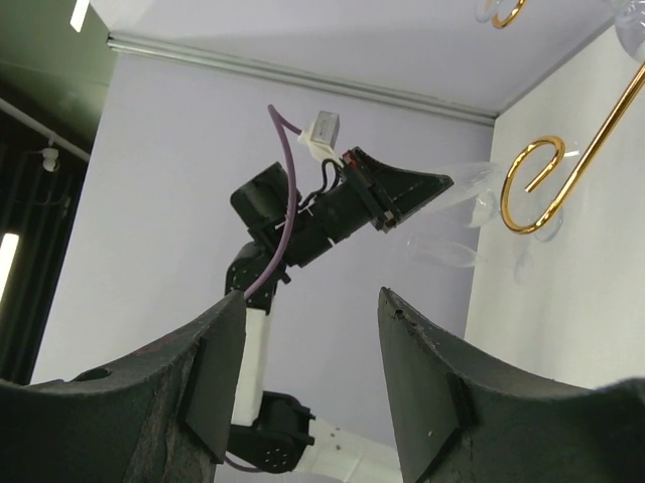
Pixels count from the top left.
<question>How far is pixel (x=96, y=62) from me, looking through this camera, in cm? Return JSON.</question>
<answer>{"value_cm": 214.6}</answer>
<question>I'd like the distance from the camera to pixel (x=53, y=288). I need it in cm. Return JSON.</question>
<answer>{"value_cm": 259.0}</answer>
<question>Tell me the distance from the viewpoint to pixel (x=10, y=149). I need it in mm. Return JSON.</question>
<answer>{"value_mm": 2041}</answer>
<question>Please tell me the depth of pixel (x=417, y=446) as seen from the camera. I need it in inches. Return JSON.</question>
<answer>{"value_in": 3.6}</answer>
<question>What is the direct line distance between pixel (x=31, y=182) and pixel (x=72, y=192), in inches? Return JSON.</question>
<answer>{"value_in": 13.3}</answer>
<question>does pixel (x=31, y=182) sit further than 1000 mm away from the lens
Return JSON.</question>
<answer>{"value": true}</answer>
